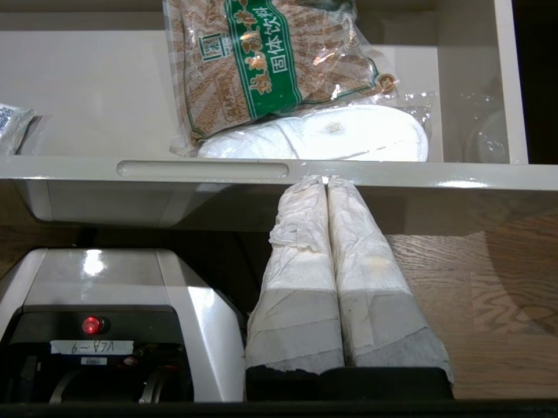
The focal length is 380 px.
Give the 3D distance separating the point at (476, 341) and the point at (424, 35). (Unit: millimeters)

564 millimeters

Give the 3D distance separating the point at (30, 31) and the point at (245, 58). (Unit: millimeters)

306 millimeters

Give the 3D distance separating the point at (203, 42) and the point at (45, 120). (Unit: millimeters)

228 millimeters

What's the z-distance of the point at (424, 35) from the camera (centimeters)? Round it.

42 centimeters

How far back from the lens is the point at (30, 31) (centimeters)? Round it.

49 centimeters

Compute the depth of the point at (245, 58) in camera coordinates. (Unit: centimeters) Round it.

38 centimeters

